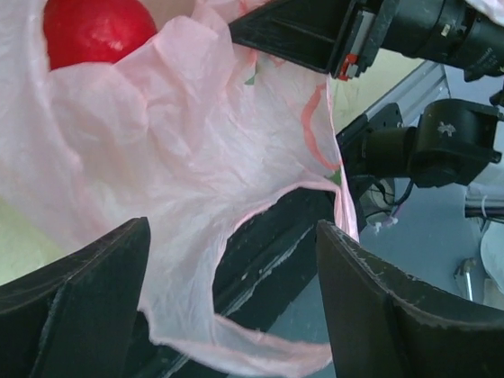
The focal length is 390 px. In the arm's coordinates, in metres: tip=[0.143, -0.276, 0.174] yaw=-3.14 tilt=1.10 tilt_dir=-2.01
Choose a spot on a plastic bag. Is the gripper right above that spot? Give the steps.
Plastic bag: pixel (175, 135)
Going straight down, the gripper lands at: (87, 215)
Gap right in the image ≈ 0.028 m
Gap up in the image ≈ 0.051 m
Image right, in the arm's axes = (cos(yaw), sin(yaw)) = (cos(-3.14), sin(-3.14)) = (-1.000, -0.002)
Image up, in the arm's axes = (-sin(yaw), cos(yaw)) = (0.002, -1.000)
Move = gap right × image right + gap up × image up = 0.028 × (-1.000, -0.002) + 0.051 × (0.002, -1.000) = (-0.028, -0.051) m
Goal = tip + move = (0.143, -0.276) + (-0.028, -0.051) = (0.115, -0.327) m
Length of the move = √((-0.028)² + (-0.051)²) = 0.058 m
Lined up (within 0.02 m)? 0.058 ≥ 0.02, so no
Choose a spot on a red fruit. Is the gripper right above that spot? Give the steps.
Red fruit: pixel (98, 26)
Going straight down, the gripper lands at: (87, 215)
Gap right in the image ≈ -0.021 m, after correcting for the viewing angle (in raw pixels, the point is right of the landing spot)
Gap up in the image ≈ 0.107 m
Image right, in the arm's axes = (cos(yaw), sin(yaw)) = (cos(-3.14), sin(-3.14)) = (-1.000, -0.002)
Image up, in the arm's axes = (-sin(yaw), cos(yaw)) = (0.002, -1.000)
Move = gap right × image right + gap up × image up = -0.021 × (-1.000, -0.002) + 0.107 × (0.002, -1.000) = (0.021, -0.107) m
Goal = tip + move = (0.143, -0.276) + (0.021, -0.107) = (0.164, -0.383) m
Length of the move = √(0.021² + (-0.107)²) = 0.109 m
Lined up (within 0.02 m)? 0.109 ≥ 0.02, so no
